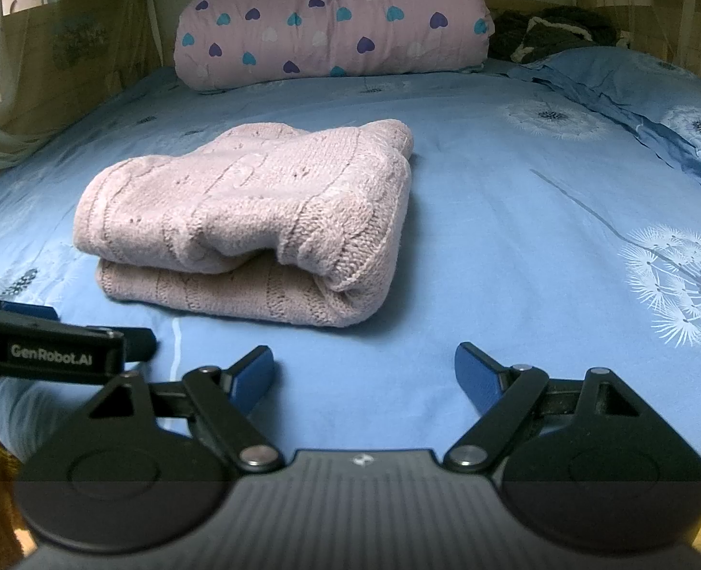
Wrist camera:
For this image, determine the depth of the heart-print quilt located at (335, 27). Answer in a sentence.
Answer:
The scene depth at the heart-print quilt located at (335, 27) is 27.0 inches.
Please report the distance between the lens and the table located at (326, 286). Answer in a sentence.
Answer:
This photo doesn't show any table.
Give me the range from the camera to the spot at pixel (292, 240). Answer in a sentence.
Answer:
In camera coordinates, the spot at pixel (292, 240) has a depth of 5.7 inches.
